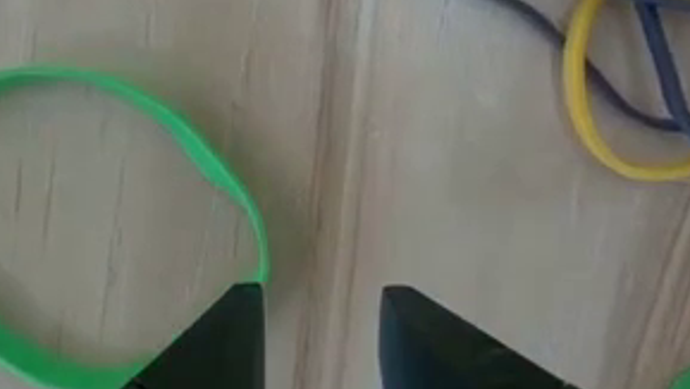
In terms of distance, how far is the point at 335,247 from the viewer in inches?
5.27

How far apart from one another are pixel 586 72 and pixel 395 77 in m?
0.032

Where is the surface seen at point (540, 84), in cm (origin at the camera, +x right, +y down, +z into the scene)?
(3.2, -1.8, 13.4)

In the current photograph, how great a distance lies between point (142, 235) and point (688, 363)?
102 millimetres

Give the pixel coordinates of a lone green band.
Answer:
(58,79)

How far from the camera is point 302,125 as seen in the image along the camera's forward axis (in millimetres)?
129

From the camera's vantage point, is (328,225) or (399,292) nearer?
(399,292)

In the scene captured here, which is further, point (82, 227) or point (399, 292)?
point (82, 227)

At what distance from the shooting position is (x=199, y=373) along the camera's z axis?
75mm

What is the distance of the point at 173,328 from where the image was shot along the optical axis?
13.2cm

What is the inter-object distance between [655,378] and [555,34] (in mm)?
67

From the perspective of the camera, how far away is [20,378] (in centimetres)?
12.9

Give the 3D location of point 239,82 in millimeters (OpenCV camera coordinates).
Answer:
(-18, -18, 126)

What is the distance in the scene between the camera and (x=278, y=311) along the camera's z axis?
135mm

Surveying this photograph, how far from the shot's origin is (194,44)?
4.84 inches

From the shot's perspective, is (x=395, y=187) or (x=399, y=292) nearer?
(x=399, y=292)

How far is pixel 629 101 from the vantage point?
0.136 meters

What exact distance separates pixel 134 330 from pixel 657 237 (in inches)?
3.67
